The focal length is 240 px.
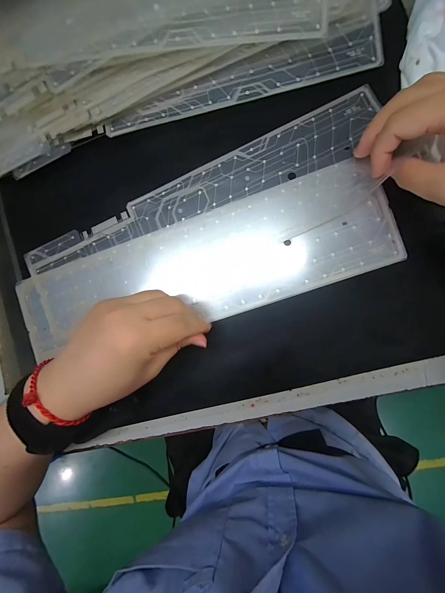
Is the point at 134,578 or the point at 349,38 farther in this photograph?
the point at 349,38

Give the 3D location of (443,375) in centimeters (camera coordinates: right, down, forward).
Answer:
(21.5, 7.7, 23.2)

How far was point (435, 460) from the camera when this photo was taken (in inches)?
41.95

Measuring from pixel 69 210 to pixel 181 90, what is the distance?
28.2 cm

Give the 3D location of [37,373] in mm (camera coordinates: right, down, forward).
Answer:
(-155, 64, 200)

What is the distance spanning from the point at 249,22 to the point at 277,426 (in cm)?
49.9

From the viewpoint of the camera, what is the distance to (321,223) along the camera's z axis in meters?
0.243

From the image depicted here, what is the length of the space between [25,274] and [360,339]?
390mm

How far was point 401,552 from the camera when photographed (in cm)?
19.3

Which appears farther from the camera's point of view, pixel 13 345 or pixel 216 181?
pixel 13 345

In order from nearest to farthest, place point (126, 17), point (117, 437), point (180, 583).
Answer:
point (180, 583) < point (126, 17) < point (117, 437)

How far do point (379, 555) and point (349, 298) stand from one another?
21.7cm

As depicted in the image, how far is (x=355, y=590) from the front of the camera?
17.4cm

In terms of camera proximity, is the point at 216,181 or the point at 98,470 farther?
the point at 98,470

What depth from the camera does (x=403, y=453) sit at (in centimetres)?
41.3

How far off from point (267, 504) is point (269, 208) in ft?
1.041

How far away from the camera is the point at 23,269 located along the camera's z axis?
289 mm

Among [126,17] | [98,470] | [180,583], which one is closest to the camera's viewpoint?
[180,583]

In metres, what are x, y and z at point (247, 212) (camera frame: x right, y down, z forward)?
(0.026, -0.089, 0.253)

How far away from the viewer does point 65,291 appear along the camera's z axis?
280 millimetres

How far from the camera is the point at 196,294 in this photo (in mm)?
258

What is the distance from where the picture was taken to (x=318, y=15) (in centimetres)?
20.0

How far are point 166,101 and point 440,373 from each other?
386mm
